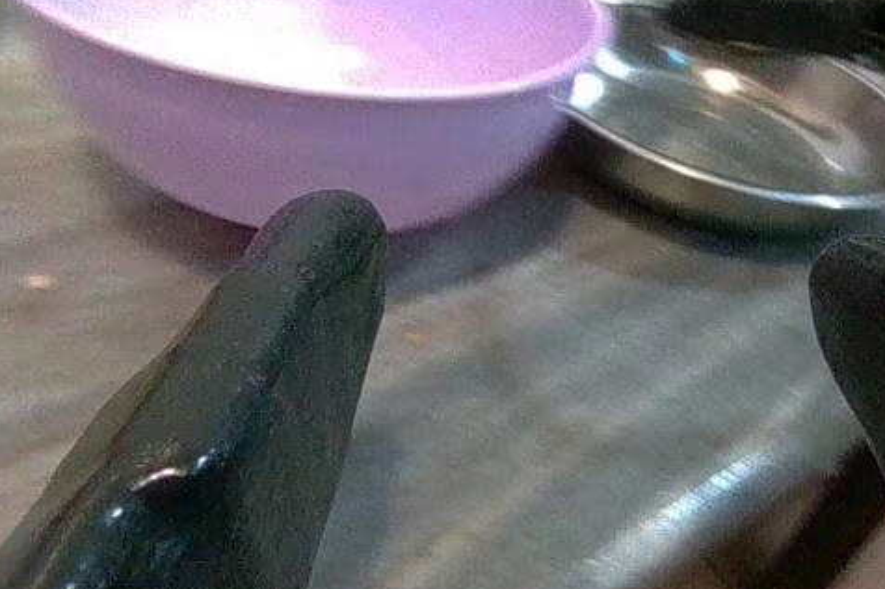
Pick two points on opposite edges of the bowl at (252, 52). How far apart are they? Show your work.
Real size ≈ 11.0 cm
Opposite edges: (37, 38), (573, 74)
Apparent size = √((573 − 37)² + (74 − 38)²) = 537 px
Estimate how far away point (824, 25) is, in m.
0.245
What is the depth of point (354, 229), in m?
0.087
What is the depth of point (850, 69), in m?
0.309
